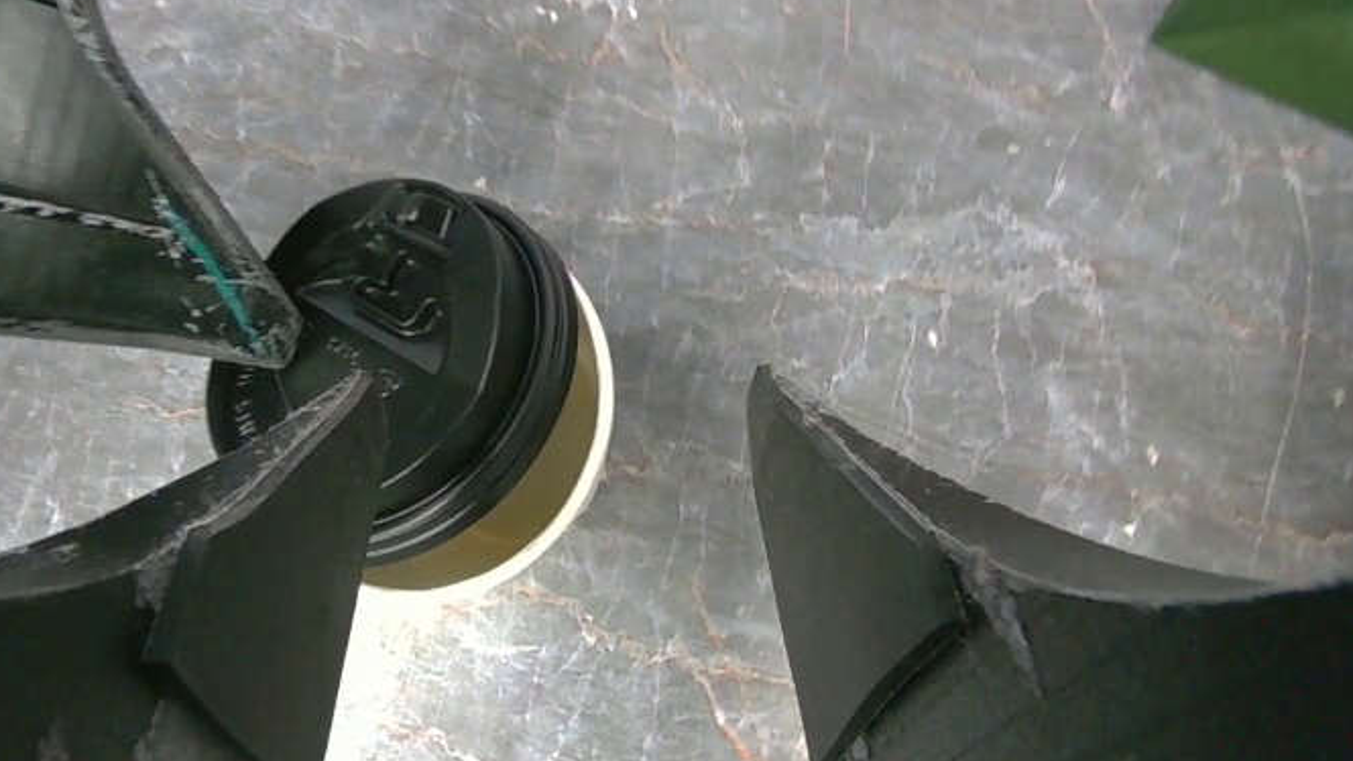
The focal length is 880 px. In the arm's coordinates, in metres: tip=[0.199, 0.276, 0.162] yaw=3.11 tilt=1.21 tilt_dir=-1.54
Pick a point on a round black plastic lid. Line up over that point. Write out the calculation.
Round black plastic lid: at (424, 281)
Going straight down, the gripper lands at: (603, 441)
Error right in the image: about -0.036 m
Error up in the image: about 0.032 m
Image right, in the arm's axes = (cos(yaw), sin(yaw)) = (cos(3.11), sin(3.11)) = (-1.000, 0.032)
Image up, in the arm's axes = (-sin(yaw), cos(yaw)) = (-0.032, -1.000)
Move = error right * image right + error up * image up = -0.036 * (-1.000, 0.032) + 0.032 * (-0.032, -1.000) = (0.035, -0.033) m
New position = tip + move = (0.199, 0.276) + (0.035, -0.033) = (0.234, 0.243) m
Distance to move = sqrt(0.035^2 + (-0.033)^2) = 0.048 m
Lined up before moving (within 0.02 m)? 0.048 >= 0.02, so no
